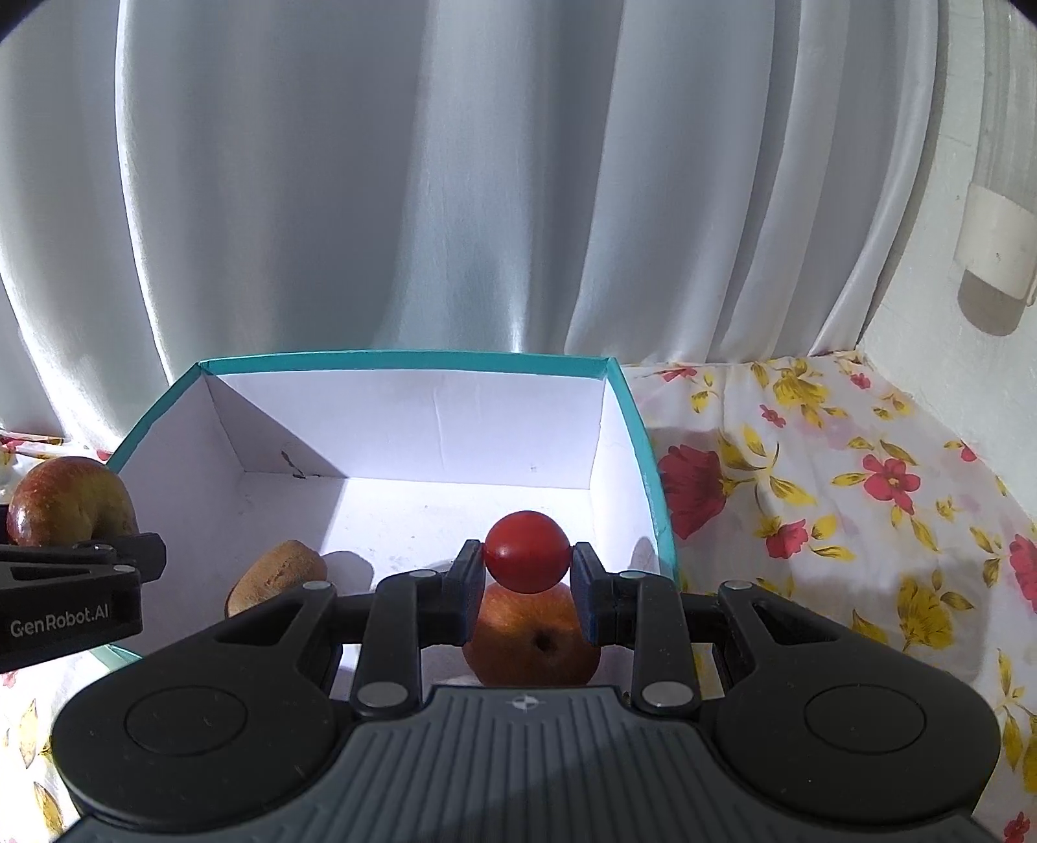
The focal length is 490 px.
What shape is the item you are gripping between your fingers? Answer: Round, like a ball
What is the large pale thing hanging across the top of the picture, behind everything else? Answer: It is a silvery-white curtain.
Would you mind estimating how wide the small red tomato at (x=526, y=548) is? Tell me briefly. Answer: About 24 millimeters, judging by the image.
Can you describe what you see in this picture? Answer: My gripper is holding a small red tomato over an open white box with teal edges that has produce inside, while another gripper holds a reddish fruit at the left, all on a flowered cloth in front of a pale curtain.
